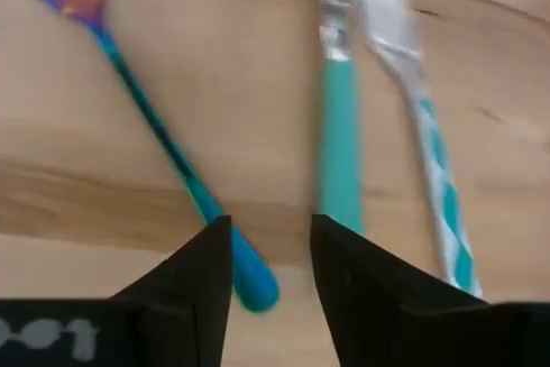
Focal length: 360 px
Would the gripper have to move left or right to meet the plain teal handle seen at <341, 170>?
Right
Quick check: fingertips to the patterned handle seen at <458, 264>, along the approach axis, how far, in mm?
65mm
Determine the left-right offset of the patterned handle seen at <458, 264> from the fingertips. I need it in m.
Right by 0.103m
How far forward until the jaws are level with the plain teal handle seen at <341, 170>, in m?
0.049m
